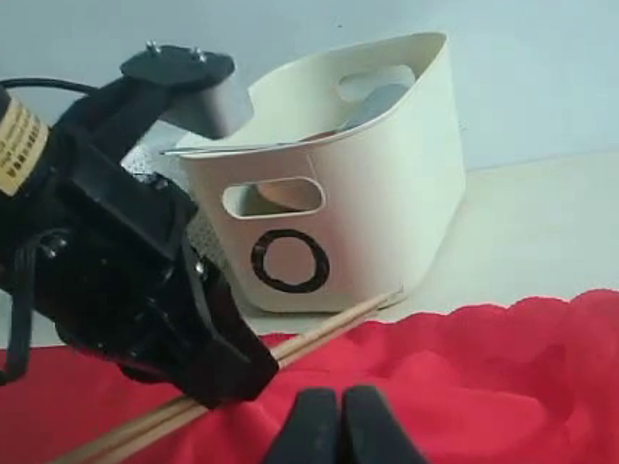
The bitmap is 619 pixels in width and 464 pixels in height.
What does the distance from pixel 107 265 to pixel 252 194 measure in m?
0.29

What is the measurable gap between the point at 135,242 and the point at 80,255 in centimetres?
1.9

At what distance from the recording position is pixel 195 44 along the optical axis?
70.6cm

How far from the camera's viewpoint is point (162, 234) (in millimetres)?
263

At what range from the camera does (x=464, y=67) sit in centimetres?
64.6

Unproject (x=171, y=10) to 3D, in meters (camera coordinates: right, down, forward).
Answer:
(-0.132, -0.212, 0.694)

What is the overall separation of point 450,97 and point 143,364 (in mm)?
403

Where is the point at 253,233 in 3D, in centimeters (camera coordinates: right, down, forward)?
(-4.1, 0.1, 52.7)

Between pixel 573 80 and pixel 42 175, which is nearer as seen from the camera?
pixel 42 175

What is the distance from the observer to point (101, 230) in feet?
0.82

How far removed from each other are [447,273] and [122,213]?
1.125 ft

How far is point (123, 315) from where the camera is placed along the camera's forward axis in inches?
10.31

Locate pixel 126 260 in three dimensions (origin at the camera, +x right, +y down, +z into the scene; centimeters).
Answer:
(-6.5, 1.0, 25.7)

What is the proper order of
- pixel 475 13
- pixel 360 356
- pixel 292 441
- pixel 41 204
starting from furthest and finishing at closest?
pixel 475 13, pixel 360 356, pixel 41 204, pixel 292 441

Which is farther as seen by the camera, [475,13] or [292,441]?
[475,13]

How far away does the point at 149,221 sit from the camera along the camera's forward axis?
0.26 m

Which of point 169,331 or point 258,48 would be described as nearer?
point 169,331

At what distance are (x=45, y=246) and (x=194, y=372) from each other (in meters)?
0.08

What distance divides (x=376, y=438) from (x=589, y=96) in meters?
0.60

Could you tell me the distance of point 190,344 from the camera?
27.5 centimetres

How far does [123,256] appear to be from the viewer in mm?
256

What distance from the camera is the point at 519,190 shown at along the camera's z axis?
2.072 ft

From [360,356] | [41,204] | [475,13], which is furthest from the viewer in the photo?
[475,13]
